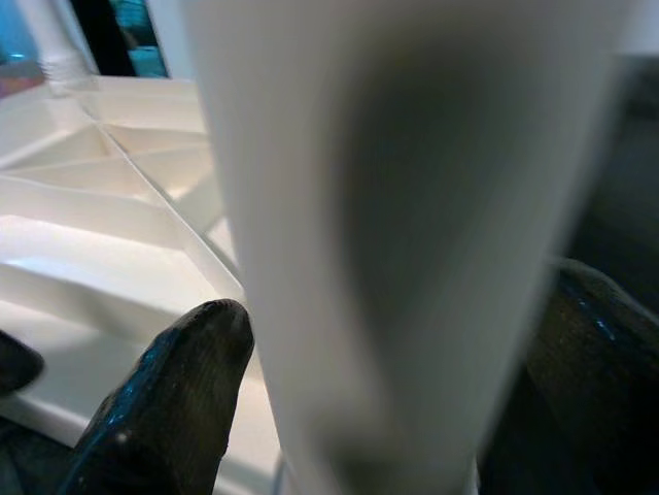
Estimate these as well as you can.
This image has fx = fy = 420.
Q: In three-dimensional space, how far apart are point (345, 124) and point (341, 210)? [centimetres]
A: 1.4 centimetres.
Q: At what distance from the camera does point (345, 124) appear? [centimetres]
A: 6.6 centimetres.
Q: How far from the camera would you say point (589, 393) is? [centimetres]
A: 7.0 centimetres.
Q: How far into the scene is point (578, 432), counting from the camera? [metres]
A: 0.077 metres.
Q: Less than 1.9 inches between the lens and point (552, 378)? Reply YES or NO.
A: NO.
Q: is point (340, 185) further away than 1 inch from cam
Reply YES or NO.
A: YES.
